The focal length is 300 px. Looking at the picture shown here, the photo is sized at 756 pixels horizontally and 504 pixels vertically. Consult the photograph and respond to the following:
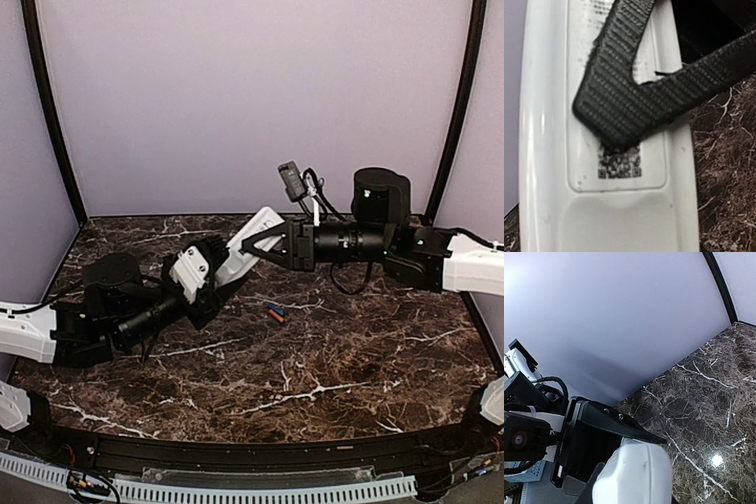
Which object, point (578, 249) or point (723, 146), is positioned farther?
point (723, 146)

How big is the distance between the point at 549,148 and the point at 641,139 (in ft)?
0.075

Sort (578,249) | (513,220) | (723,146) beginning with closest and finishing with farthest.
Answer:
(578,249) < (723,146) < (513,220)

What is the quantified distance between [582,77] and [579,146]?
0.018 m

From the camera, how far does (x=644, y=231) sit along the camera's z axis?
7.2cm

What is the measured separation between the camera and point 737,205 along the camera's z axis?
40.7cm

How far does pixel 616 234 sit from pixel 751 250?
341mm

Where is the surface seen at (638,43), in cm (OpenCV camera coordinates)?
(0.2, -2.1, 7.5)

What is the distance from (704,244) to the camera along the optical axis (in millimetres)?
378

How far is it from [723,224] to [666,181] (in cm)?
35.9

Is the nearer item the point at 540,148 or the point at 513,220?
the point at 540,148

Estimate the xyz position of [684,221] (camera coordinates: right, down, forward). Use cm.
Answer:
(1.5, 2.5, 7.7)

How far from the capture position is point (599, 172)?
0.235 feet

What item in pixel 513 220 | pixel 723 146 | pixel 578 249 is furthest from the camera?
pixel 513 220

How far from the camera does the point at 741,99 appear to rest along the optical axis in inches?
23.75

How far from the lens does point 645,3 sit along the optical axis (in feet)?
0.246

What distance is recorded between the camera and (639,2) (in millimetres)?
75

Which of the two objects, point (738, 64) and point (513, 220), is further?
point (513, 220)

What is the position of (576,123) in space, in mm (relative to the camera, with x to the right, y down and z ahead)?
(-13, 0, 73)

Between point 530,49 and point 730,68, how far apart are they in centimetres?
5.3

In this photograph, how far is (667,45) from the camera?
0.081 m

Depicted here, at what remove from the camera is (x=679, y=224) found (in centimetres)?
7.6

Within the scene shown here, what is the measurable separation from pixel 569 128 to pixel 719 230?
0.373 m
